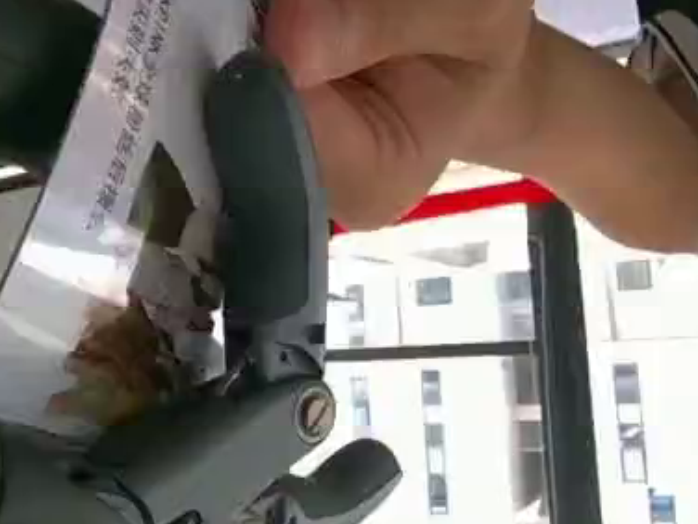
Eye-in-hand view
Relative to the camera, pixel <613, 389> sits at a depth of 3.033 m.
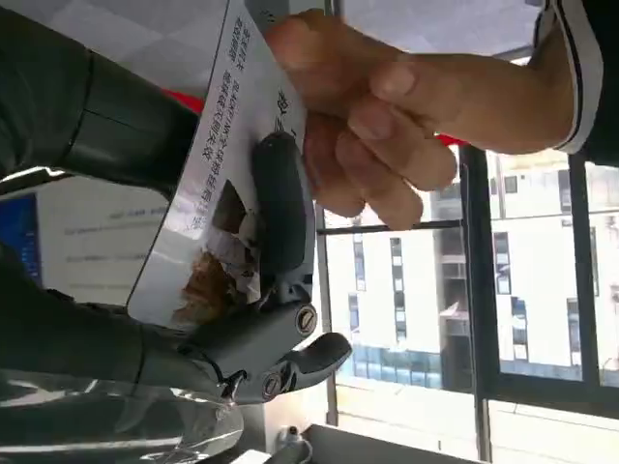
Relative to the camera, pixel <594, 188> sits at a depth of 2.703 m.
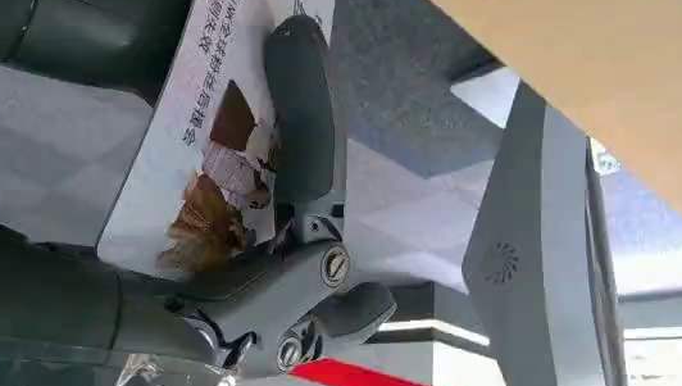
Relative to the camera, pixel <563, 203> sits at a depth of 1.236 m.
